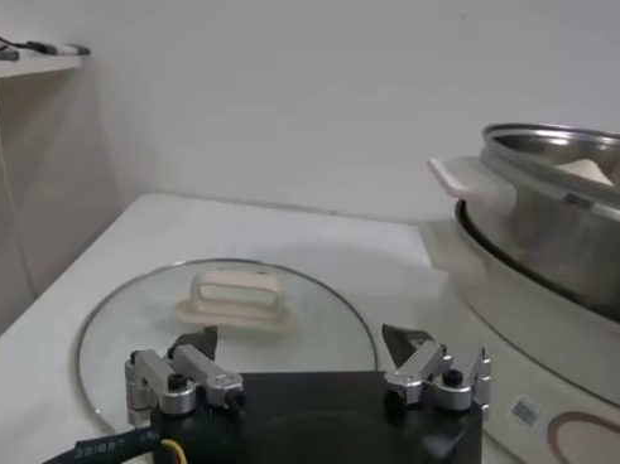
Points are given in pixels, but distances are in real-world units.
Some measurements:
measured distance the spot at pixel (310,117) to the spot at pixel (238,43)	15.3 cm
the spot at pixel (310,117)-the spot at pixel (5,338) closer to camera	The spot at pixel (5,338)
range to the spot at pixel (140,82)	63.0 cm
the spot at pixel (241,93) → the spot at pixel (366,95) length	19.1 cm
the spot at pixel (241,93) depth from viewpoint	64.1 cm
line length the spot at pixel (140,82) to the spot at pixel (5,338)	42.8 cm
